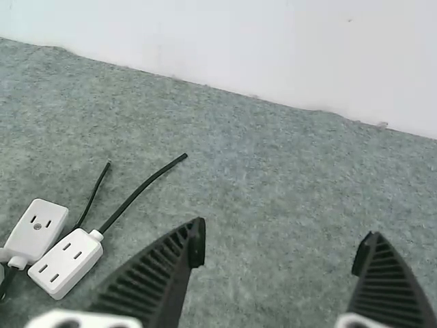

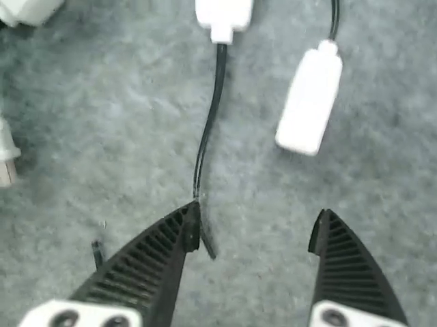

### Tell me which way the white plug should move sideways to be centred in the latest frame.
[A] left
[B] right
B

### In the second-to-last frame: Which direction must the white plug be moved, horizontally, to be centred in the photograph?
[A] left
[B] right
B

